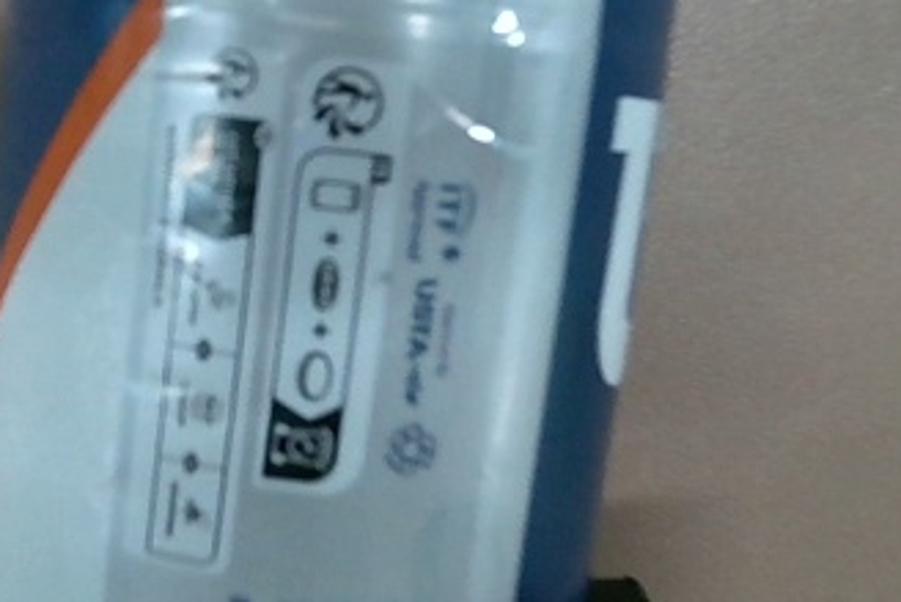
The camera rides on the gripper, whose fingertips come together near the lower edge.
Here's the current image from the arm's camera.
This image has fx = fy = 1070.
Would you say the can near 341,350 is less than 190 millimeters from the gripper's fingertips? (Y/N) Y.
